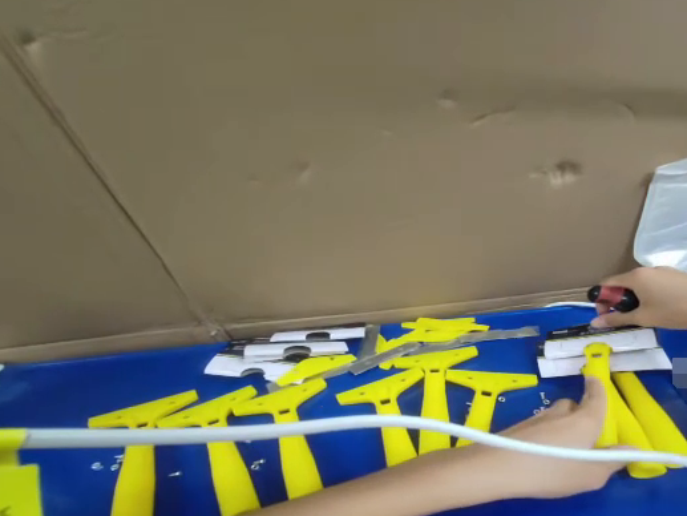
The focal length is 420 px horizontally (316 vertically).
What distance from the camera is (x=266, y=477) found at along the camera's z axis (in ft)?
1.114

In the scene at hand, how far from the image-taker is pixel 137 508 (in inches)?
13.11

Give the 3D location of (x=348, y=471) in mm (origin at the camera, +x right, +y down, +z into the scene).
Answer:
(0, 242, 326)

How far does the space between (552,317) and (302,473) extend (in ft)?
1.272

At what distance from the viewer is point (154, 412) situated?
45.2 centimetres

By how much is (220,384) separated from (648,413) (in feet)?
1.501

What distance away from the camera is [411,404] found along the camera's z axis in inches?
15.51

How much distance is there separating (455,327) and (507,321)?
71 mm

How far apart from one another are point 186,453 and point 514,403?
1.085 feet

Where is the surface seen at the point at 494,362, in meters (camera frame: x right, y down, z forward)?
(0.170, 0.154, 0.437)

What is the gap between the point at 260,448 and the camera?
38.8 centimetres

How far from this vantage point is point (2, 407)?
535 millimetres

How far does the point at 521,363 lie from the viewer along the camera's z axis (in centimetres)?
43.1

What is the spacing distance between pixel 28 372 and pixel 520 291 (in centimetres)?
66.3

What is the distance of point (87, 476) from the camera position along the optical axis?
0.384 meters

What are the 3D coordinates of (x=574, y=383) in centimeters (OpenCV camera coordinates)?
(24.7, 17.2, 38.9)

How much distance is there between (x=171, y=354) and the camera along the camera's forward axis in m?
0.574
